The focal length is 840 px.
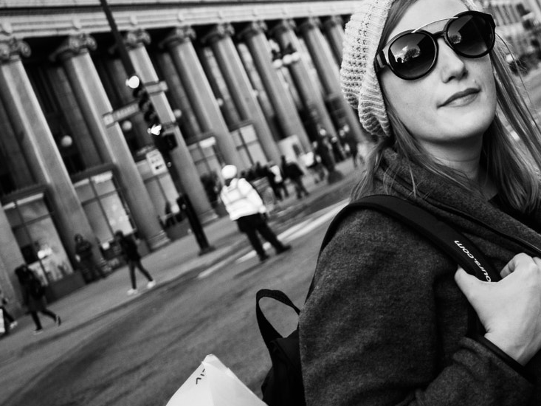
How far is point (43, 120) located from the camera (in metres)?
31.8

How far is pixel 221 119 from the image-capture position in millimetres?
42355

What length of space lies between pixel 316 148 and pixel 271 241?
21.1 meters

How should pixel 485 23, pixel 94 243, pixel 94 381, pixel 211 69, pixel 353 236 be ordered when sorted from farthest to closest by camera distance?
pixel 211 69
pixel 94 243
pixel 94 381
pixel 485 23
pixel 353 236

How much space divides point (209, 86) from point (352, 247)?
42.3 metres

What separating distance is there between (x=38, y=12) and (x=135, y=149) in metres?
6.78

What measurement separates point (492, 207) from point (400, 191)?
0.68 feet

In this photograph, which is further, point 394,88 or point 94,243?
point 94,243

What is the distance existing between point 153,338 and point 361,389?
10.3m

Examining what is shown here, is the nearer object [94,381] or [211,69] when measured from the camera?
[94,381]

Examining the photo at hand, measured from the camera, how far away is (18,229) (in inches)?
1160

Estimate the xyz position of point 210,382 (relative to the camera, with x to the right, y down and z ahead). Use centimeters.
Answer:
(-11, 34, 165)

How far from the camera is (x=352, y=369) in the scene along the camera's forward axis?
5.18 ft

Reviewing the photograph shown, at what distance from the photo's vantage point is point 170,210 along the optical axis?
3589cm

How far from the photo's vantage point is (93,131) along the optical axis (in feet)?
116

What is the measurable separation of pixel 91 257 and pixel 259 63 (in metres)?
22.5

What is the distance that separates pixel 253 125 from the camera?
149 ft

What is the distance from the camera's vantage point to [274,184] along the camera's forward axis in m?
30.8

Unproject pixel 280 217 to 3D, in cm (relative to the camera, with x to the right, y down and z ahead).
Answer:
(30, 40, 2440)

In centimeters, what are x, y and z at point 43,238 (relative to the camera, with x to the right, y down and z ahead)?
(-783, 120, 2987)

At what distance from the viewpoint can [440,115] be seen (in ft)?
6.19

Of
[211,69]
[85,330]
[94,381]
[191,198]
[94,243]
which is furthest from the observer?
[211,69]

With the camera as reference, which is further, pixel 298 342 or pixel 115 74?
pixel 115 74
